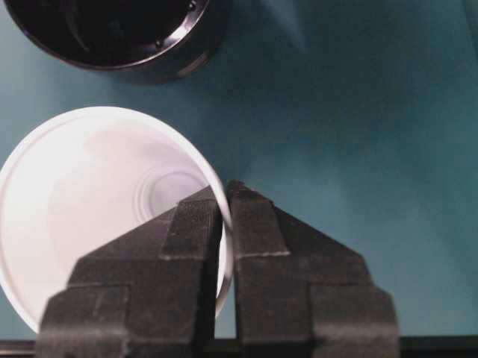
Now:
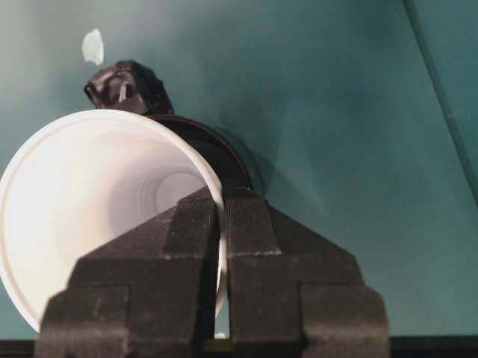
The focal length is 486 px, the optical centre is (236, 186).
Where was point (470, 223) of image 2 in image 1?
[464, 71]
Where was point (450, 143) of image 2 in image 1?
out of view
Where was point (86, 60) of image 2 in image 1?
out of view
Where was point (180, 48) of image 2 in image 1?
out of view
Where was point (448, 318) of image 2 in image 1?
[430, 179]
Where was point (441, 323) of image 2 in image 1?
[422, 185]
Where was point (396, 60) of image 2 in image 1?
out of view
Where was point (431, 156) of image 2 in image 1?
out of view
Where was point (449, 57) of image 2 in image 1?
out of view
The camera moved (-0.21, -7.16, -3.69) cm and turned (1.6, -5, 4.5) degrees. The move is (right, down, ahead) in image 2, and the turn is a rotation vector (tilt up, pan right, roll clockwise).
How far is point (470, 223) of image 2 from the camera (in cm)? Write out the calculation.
Match in image 1: (464, 71)
Lens distortion: small
Without the rotation = (464, 71) rotated by (-1.6, 5, -4.5) degrees = (506, 60)
Parallax in y = 60 - 223 = -163 px
Pixels from centre = 60 - 186 = -126 px
Depth = (focal length × move down - pixels from centre × move ahead) / parallax = (486 × (-7.16) - (-126) × (-3.69)) / (-163) = (-3479.76 - 464.94) / (-163) = -3944.7 / (-163) = 24.2 cm
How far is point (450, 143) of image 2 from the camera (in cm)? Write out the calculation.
Match in image 1: out of view, so can't triangulate
Depth ≈ 24.1 cm
